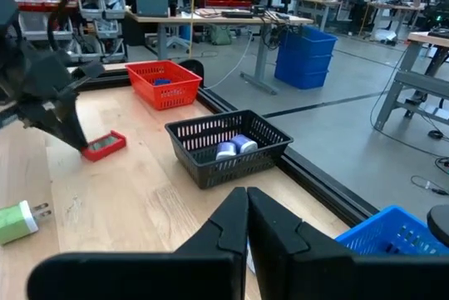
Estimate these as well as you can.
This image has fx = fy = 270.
Prompt: Determine whether the black tray at column 198, row 133 or the green charger at column 12, row 221 is closer to the camera. Reply in plain English.
Response: the green charger

Prompt: I'm curious how wide the black tray at column 198, row 133 is. [m] Roughly is fine. Reply in plain English.
Response: I'd put it at 0.15m.

